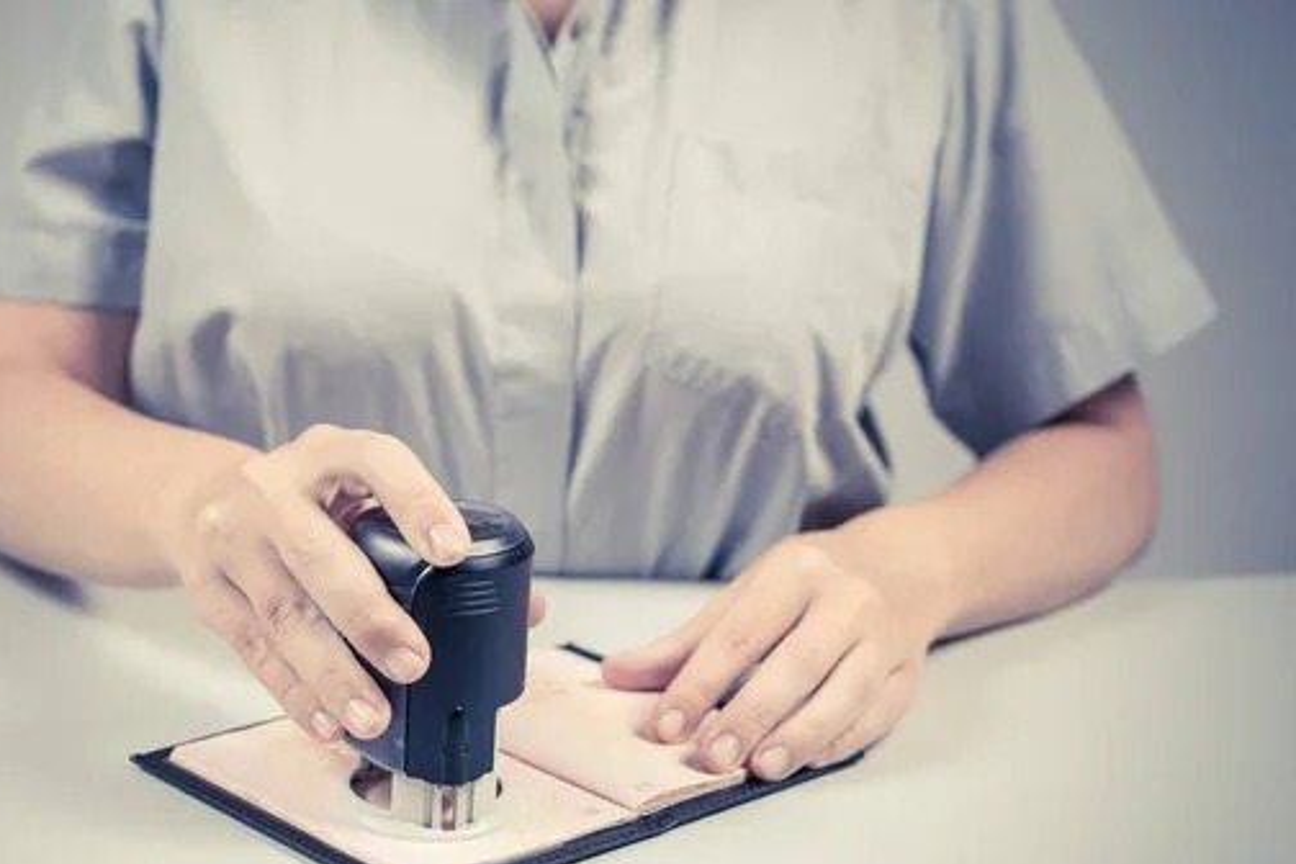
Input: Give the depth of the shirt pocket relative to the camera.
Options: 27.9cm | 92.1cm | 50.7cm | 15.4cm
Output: 92.1cm
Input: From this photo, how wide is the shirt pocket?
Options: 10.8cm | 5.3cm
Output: 10.8cm
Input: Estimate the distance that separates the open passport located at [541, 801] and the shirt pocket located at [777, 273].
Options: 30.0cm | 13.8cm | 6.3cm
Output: 30.0cm
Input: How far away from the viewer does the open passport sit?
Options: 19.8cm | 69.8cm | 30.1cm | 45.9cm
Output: 69.8cm
